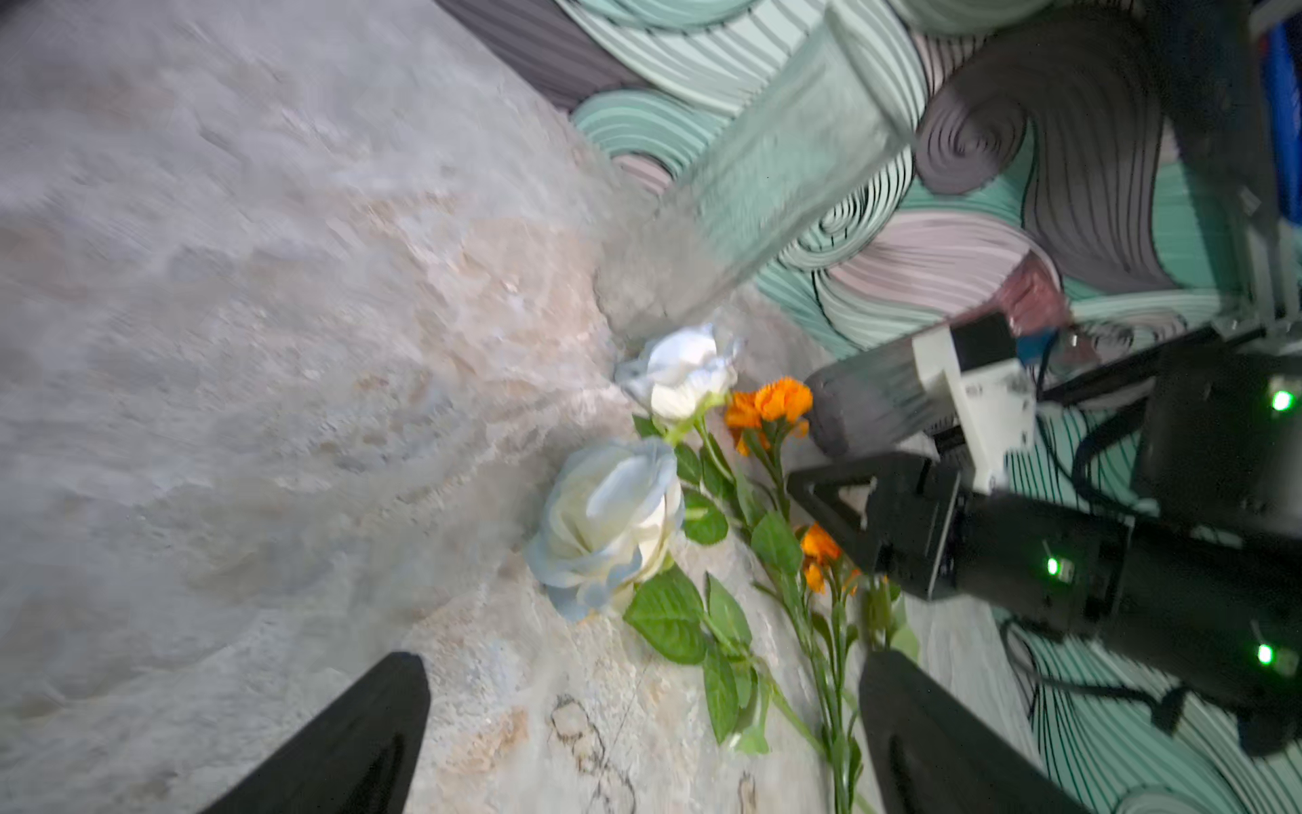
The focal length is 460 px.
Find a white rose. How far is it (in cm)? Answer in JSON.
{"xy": [612, 515], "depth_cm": 19.8}
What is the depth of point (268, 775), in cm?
6.3
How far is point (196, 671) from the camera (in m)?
0.139
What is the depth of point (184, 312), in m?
0.172
